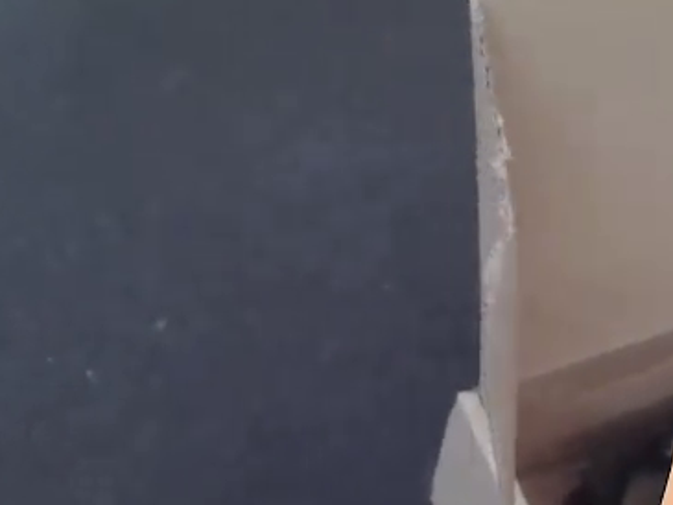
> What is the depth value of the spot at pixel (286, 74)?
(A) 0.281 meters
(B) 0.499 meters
B
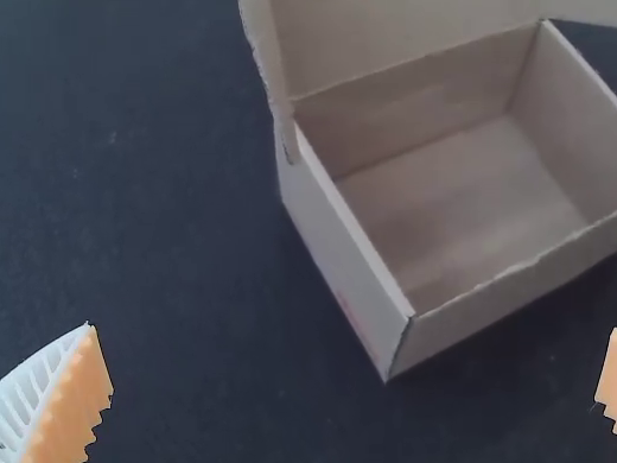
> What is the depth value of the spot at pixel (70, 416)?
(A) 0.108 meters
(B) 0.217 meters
A
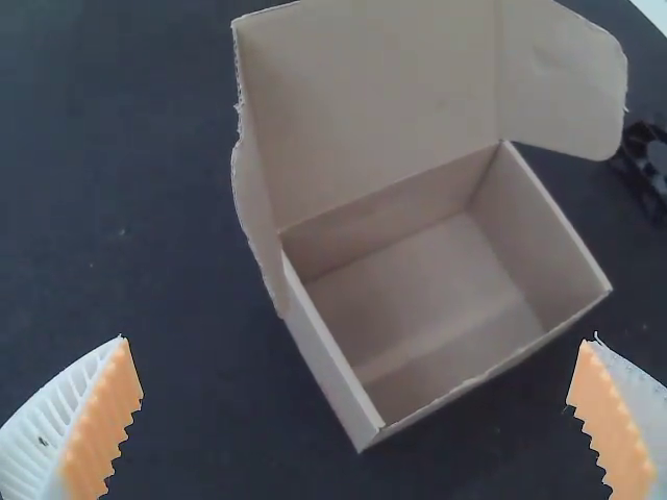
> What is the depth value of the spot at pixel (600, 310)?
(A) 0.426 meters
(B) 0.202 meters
A
